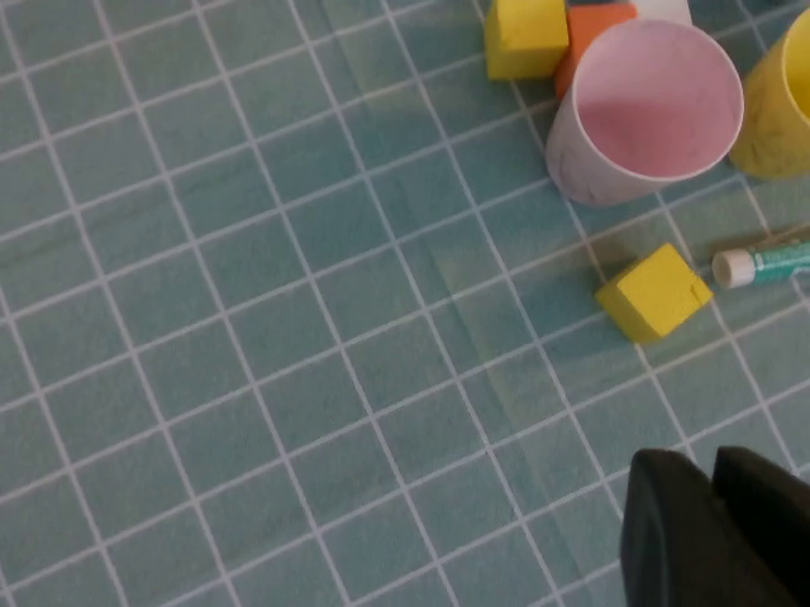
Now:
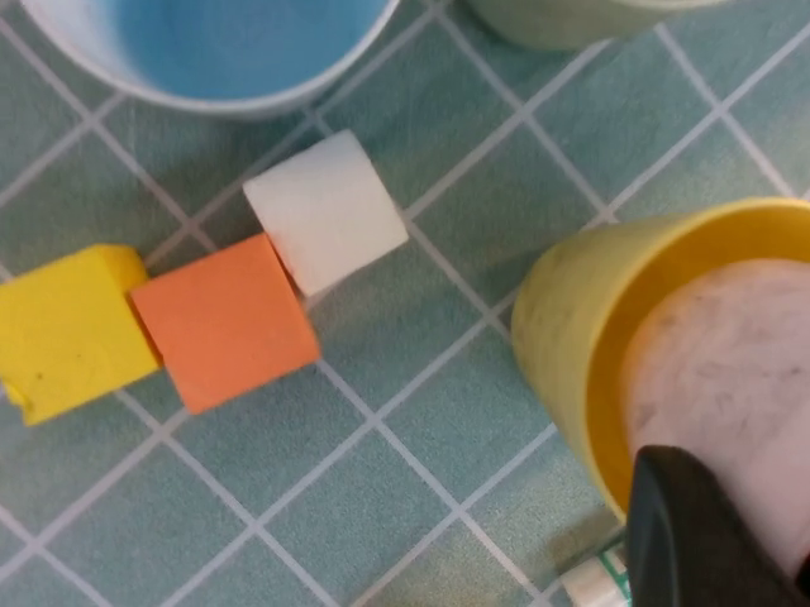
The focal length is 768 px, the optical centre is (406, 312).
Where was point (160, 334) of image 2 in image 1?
[572, 23]
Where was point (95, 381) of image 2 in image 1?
[536, 34]
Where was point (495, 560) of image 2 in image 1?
[677, 238]
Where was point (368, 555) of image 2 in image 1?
[609, 210]
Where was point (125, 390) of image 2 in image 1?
[515, 81]
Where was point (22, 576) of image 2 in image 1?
[431, 154]
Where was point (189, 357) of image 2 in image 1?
[581, 37]
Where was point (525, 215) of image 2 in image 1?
[740, 64]
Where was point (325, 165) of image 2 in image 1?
out of view
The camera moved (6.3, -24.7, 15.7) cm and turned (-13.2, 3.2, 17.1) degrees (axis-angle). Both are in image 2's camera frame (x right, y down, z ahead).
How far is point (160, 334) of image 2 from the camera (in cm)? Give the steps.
Same point in image 1: (572, 23)
Lens distortion: small
Without the rotation = (572, 23) rotated by (13.2, -3.2, -17.1) degrees = (415, -233)
Disparity in y = -233 - 334 = -567 px
Pixels from centre = -233 - 312 = -545 px
Depth = (focal length · move down - pixels from centre · move ahead) / disparity = (768 · (-24.7) - (-545) · 15.7) / (-567) = (-18969.6 - (-8556.5)) / (-567) = -10413.1 / (-567) = 18.4 cm
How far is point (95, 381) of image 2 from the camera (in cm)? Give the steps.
Same point in image 1: (536, 34)
Lens distortion: small
Without the rotation = (536, 34) rotated by (13.2, -3.2, -17.1) degrees = (380, -208)
Disparity in y = -208 - 381 = -589 px
Pixels from centre = -208 - 312 = -520 px
Depth = (focal length · move down - pixels from centre · move ahead) / disparity = (768 · (-24.7) - (-520) · 15.7) / (-589) = (-18969.6 - (-8164)) / (-589) = -10805.6 / (-589) = 18.3 cm
